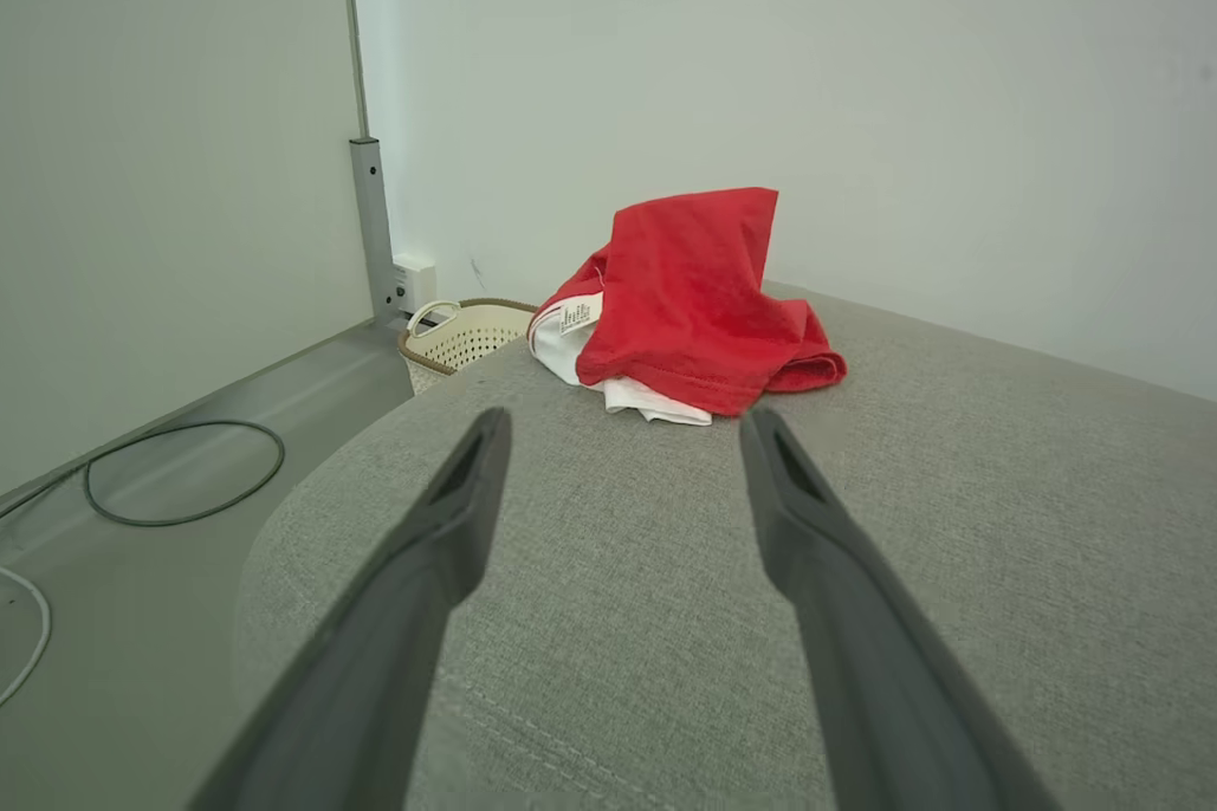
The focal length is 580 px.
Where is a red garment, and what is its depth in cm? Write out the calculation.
Position in the image: (698, 336)
Edges: (639, 204), (723, 414)
Span in the image = √((723 − 639)² + (414 − 204)²) = 226 px
True span ≈ 13.1 cm
Distance from the camera = focal length × true span ÷ span in the image = 580 × 13.1 ÷ 226 = 33.6 cm
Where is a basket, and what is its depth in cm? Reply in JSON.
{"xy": [489, 322], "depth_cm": 88.7}
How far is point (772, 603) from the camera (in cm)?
22.4
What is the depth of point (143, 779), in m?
0.406
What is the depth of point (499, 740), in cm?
18.4
